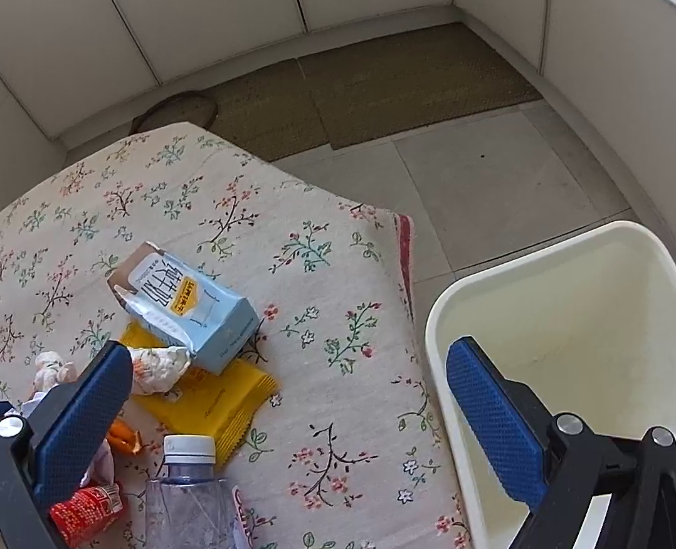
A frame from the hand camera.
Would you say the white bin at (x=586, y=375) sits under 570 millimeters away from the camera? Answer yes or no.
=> yes
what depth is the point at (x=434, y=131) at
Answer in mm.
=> Roughly 697 millimeters from the viewpoint.
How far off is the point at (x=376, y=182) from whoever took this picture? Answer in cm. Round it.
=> Estimated at 66 centimeters.
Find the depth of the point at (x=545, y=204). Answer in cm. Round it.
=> It's roughly 58 centimeters from the lens.
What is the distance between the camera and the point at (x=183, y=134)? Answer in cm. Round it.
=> Roughly 40 centimeters from the viewpoint.
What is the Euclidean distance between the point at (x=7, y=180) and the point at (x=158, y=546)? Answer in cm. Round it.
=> 93 centimeters or so.
